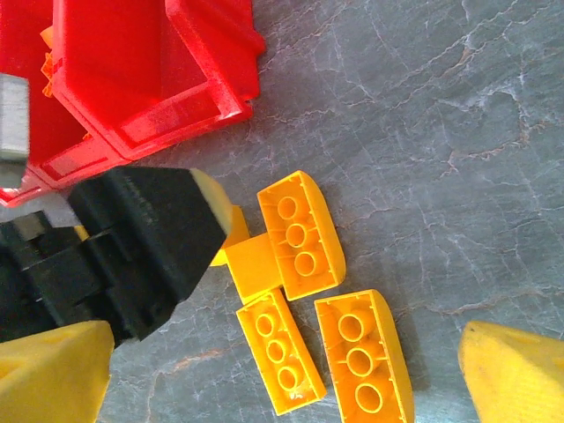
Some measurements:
Prompt: Can you tell me which way the gripper should slide sideways to avoid the yellow plastic brick at column 363, row 350?
A. left
B. right
Response: A

Prompt: fingertips to the right of the yellow plastic lego plate at column 306, row 246?
A. No
B. Yes
Response: A

Prompt: Assuming the yellow plastic lego plate at column 306, row 246 stays put, should the yellow plastic brick at column 363, row 350 be carried down or up in the picture to reach it?
A. up
B. down
Response: A

